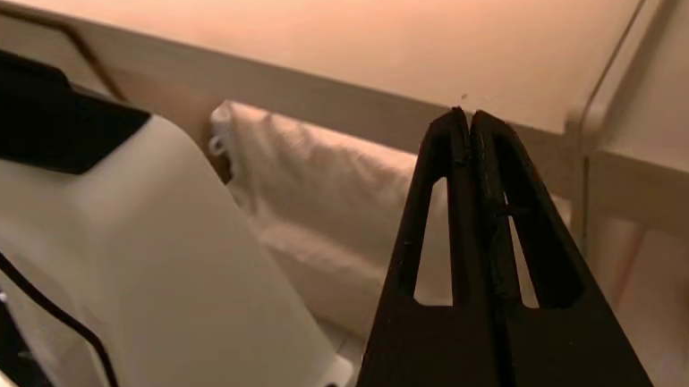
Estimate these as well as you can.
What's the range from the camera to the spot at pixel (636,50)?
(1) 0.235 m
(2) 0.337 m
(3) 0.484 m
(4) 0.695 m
(3) 0.484 m
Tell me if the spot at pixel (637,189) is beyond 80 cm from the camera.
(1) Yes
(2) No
(2) No
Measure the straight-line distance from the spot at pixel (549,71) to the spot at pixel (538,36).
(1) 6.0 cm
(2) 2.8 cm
(1) 6.0 cm
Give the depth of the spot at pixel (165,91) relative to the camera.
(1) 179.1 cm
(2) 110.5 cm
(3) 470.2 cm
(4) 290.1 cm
(2) 110.5 cm
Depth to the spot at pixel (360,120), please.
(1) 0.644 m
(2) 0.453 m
(1) 0.644 m
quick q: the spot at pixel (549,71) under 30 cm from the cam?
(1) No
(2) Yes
(1) No
